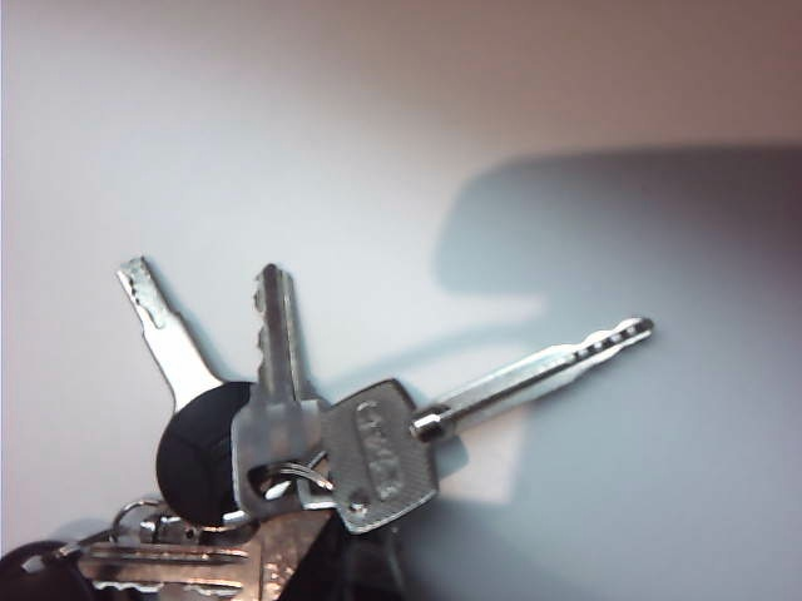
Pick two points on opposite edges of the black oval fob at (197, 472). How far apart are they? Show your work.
Real span ≈ 2.5 cm
Endpoints: (192, 523), (207, 391)
Span in pixels = sqrt((207 - 192)^2 + (523 - 391)^2) = 133 px
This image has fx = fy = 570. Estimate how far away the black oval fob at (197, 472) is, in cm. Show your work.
Depth = focal length * real span / span in pixels = 570 * 2.5 / 133 = 10.7 cm
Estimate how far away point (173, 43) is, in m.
0.143
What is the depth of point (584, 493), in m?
0.101
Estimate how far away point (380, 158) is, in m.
0.123
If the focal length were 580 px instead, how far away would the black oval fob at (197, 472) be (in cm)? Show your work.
Depth = focal length * real span / span in pixels = 580 * 2.5 / 133 = 10.9 cm
